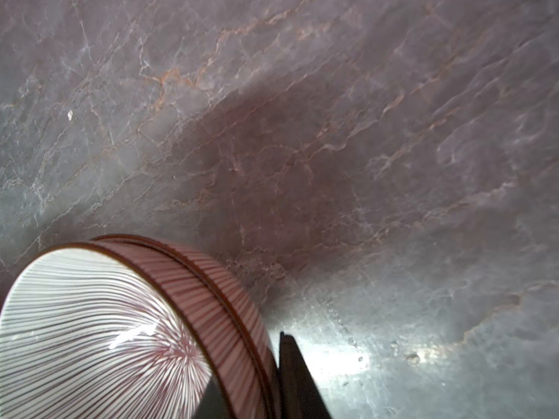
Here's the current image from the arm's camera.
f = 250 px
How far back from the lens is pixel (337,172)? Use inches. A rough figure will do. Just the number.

6

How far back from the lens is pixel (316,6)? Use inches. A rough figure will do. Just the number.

6

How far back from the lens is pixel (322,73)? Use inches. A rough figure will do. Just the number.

6

